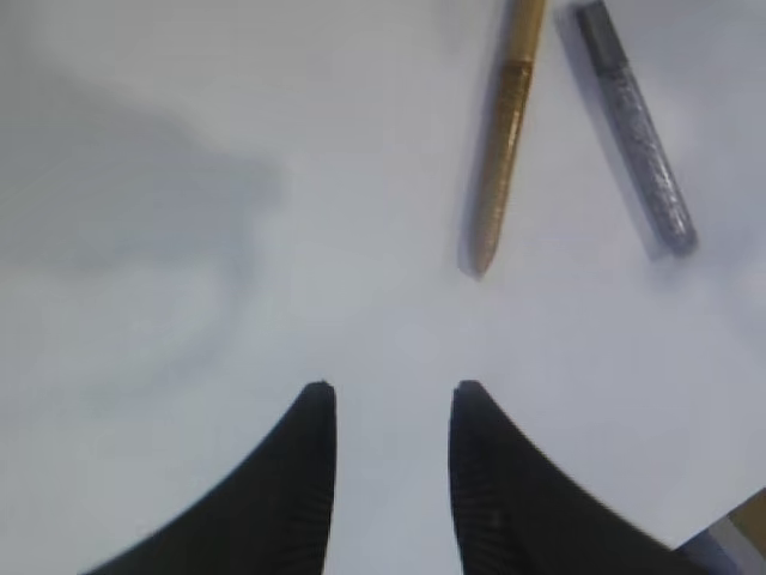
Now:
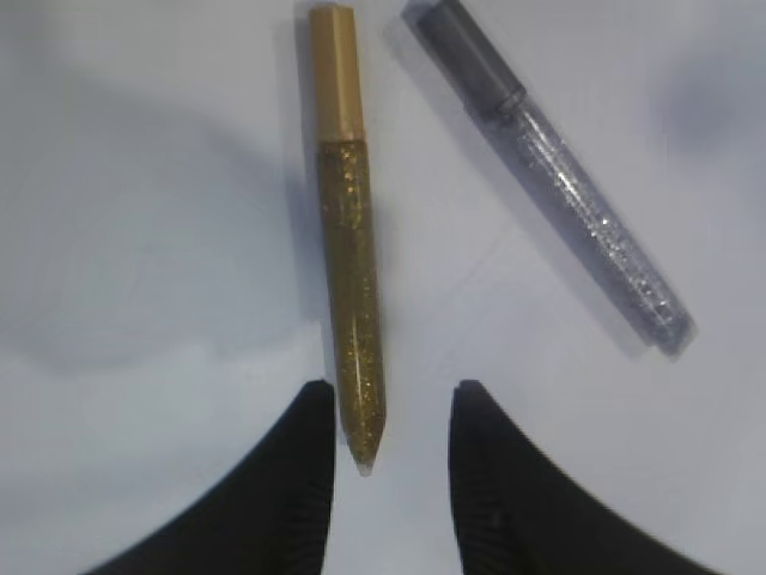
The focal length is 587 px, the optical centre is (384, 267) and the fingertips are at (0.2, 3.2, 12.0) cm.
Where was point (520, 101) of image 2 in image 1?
[623, 66]
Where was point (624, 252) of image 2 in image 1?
[662, 173]
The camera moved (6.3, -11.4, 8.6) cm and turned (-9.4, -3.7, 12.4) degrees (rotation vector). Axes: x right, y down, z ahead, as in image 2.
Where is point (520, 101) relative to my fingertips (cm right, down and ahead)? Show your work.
Same point in image 1: (623, 66)
Lens distortion: small
Corrected for the turn = (623, 66) rotated by (9.4, 3.7, -12.4) degrees = (624, -114)
Parallax in y = -114 - 101 = -215 px
Pixels from centre = -114 - 267 = -381 px
Depth = (focal length · move down - pixels from centre · move ahead) / parallax = (587 · (-11.4) - (-381) · 8.6) / (-215) = (-6691.8 - (-3276.6)) / (-215) = -3415.2 / (-215) = 15.9 cm
Right of the camera = (x - centre x) · depth / focal length = (520 - 384) · 15.9 / 587 = 3.7 cm
Down from the camera = (y - centre y) · depth / focal length = (101 - 267) · 15.9 / 587 = -4.5 cm
From the fingertips = (right, down, depth) - fingertips = (3.7, -4.5, 15.9) - (0.2, 3.2, 12.0) = (3.5, -7.7, 3.9) cm
Is that point where the fingertips would close? no
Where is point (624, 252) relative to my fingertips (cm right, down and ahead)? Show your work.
Same point in image 1: (662, 173)
Lens distortion: small
Corrected for the turn = (662, 173) rotated by (9.4, 3.7, -12.4) degrees = (685, -2)
Parallax in y = -2 - 252 = -254 px
Pixels from centre = -2 - 267 = -269 px
Depth = (focal length · move down - pixels from centre · move ahead) / parallax = (587 · (-11.4) - (-269) · 8.6) / (-254) = (-6691.8 - (-2313.4)) / (-254) = -4378.4 / (-254) = 17.2 cm
Right of the camera = (x - centre x) · depth / focal length = (624 - 384) · 17.2 / 587 = 7.0 cm
Down from the camera = (y - centre y) · depth / focal length = (252 - 267) · 17.2 / 587 = -0.4 cm
From the fingertips = (right, down, depth) - fingertips = (7.0, -0.4, 17.2) - (0.2, 3.2, 12.0) = (6.8, -3.6, 5.2) cm
Is that point where the fingertips would close? no
